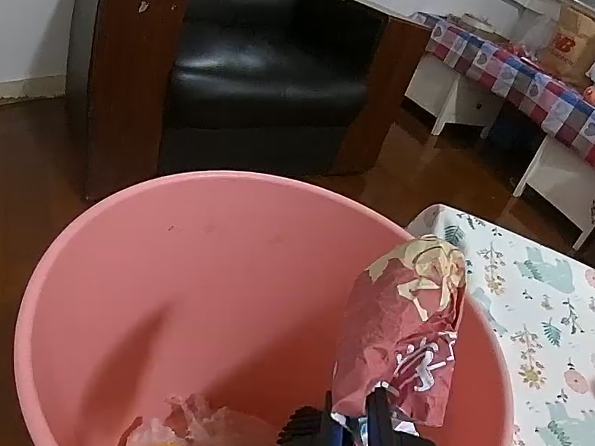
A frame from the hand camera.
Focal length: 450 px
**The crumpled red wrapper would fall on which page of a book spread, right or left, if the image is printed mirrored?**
Left.

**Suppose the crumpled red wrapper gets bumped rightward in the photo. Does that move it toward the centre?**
No.

